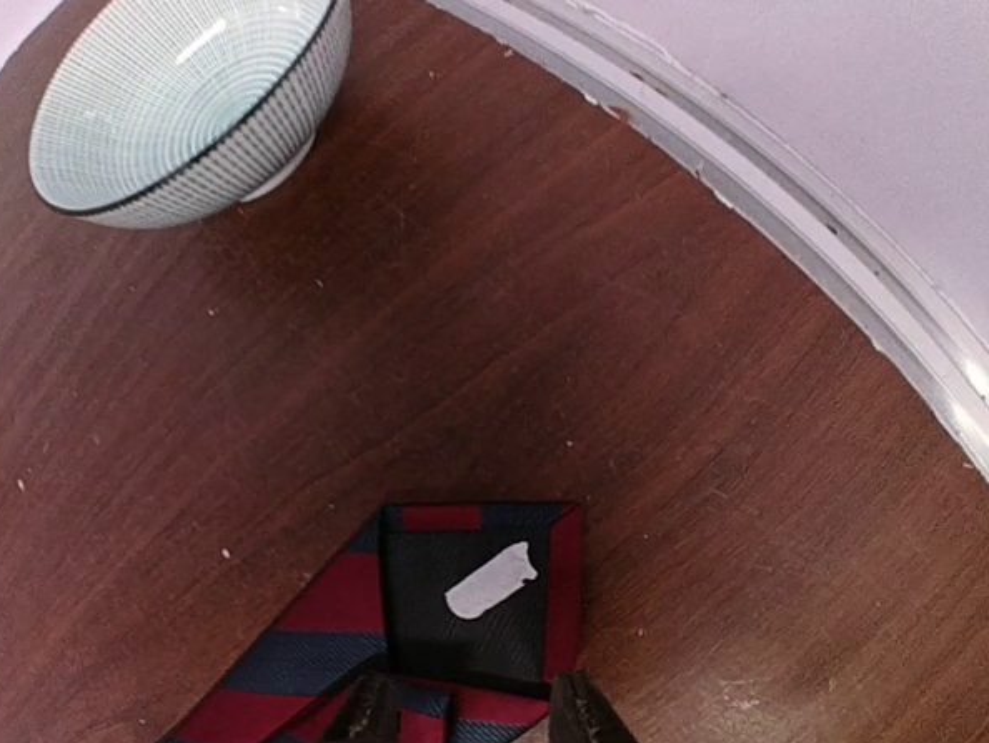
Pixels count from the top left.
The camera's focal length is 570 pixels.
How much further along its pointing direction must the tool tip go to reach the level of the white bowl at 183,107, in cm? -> 13.1 cm
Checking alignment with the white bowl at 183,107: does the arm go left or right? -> left
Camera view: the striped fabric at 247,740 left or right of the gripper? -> left
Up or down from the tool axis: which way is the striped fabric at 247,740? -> down
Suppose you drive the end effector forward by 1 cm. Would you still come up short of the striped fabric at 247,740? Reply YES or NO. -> YES
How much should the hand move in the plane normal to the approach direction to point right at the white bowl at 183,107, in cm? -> left 10.2 cm, up 11.5 cm
